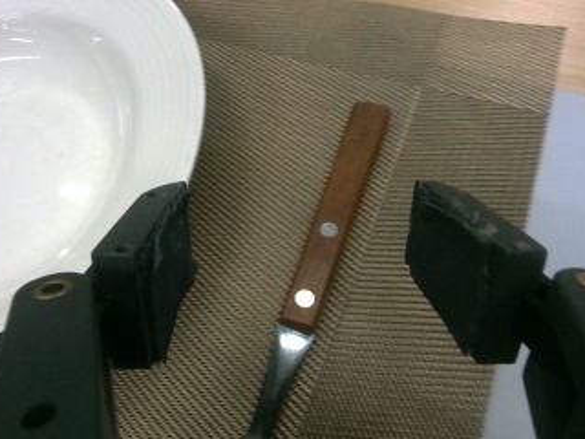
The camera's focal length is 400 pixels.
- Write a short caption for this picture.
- Gripper above a wooden-handled utensil
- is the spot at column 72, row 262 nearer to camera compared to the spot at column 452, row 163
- Yes
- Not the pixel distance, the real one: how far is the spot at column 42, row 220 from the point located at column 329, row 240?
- ~122 millimetres
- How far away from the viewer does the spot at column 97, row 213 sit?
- 153 millimetres, roughly.
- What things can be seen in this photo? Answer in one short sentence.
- A white plate, a utensil with a wooden handle, a woven brown mat and two black gripper fingers are in view.
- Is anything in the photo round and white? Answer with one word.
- Yes
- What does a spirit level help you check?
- Whether a surface is level or upright
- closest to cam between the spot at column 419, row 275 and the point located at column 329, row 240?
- The nearer one is the spot at column 419, row 275.
